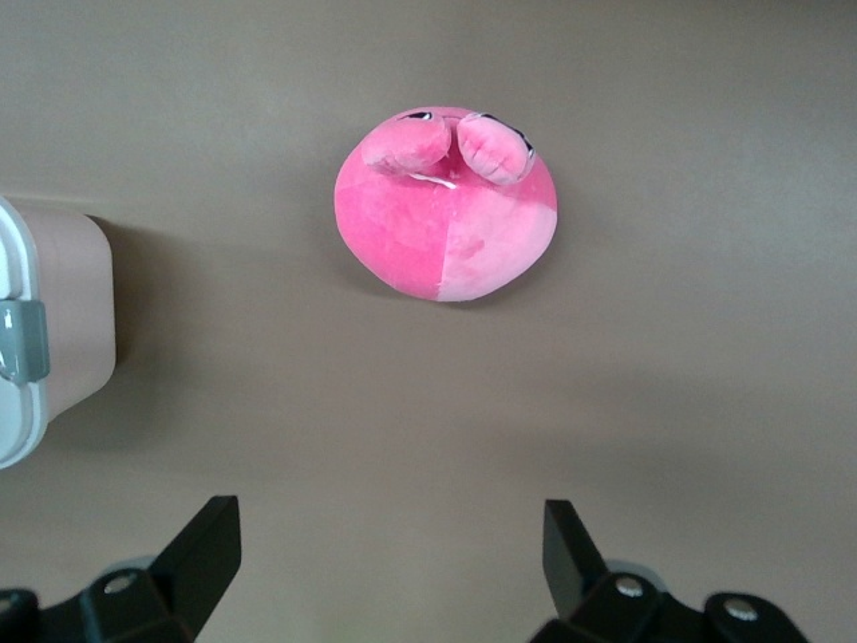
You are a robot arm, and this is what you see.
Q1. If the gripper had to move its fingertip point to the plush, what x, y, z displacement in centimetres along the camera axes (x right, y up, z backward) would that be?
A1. [2.1, 15.3, -21.2]

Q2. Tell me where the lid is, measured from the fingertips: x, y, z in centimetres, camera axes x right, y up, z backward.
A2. [-30.4, 2.8, -23.3]

